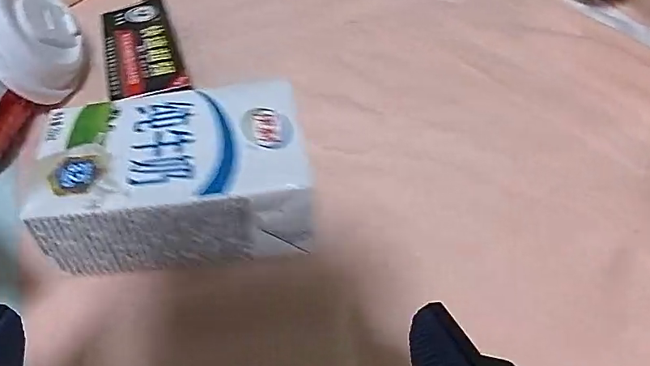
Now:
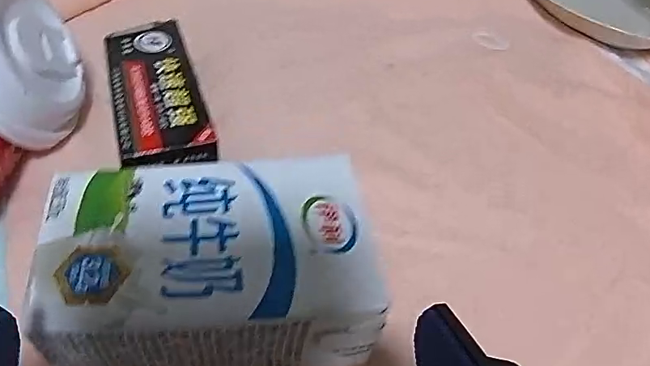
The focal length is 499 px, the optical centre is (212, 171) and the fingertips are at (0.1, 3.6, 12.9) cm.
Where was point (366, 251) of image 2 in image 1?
[298, 148]
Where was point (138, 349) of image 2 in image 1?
[113, 232]
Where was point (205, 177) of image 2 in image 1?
[169, 102]
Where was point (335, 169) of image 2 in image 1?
[277, 90]
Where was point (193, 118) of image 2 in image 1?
[172, 69]
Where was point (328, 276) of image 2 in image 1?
[262, 165]
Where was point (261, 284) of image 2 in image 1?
[207, 172]
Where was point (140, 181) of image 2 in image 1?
[118, 108]
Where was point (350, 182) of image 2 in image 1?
[289, 99]
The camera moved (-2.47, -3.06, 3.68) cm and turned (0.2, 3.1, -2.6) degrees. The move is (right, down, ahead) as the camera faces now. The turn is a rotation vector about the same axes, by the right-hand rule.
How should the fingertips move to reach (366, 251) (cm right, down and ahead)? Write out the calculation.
Match in image 1: (298, 148)
Lens distortion: small
Corrected for the turn = (298, 148) rotated by (-0.2, -3.1, 2.6) degrees = (271, 153)
Parallax in y = 153 - 251 = -98 px
Pixels from centre = 153 - 171 = -18 px
Depth = (focal length * move down - pixels from centre * move ahead) / parallax = (499 * (-3.06) - (-18) * 3.68) / (-98) = (-1526.94 - (-66.24)) / (-98) = -1460.7 / (-98) = 14.9 cm
Right of the camera: about 4.8 cm
Down from the camera: about 2.5 cm
From the fingertips = (right, down, depth) - fingertips = (4.8, 2.5, 14.9) - (0.1, 3.6, 12.9) = (4.7, -1.1, 2.0) cm
Would closing now pinch that exact spot? no
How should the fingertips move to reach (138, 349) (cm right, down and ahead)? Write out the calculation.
Match in image 1: (113, 232)
Lens distortion: small
Corrected for the turn = (113, 232) rotated by (-0.2, -3.1, 2.6) degrees = (82, 229)
Parallax in y = 229 - 349 = -120 px
Pixels from centre = 229 - 171 = 58 px
Depth = (focal length * move down - pixels from centre * move ahead) / parallax = (499 * (-3.06) - 58 * 3.68) / (-120) = (-1526.94 - 213.44) / (-120) = -1740.38 / (-120) = 14.5 cm
Right of the camera: about -2.2 cm
Down from the camera: about 5.5 cm
From the fingertips = (right, down, depth) - fingertips = (-2.2, 5.5, 14.5) - (0.1, 3.6, 12.9) = (-2.3, 1.9, 1.6) cm
Would closing now pinch that exact spot? no
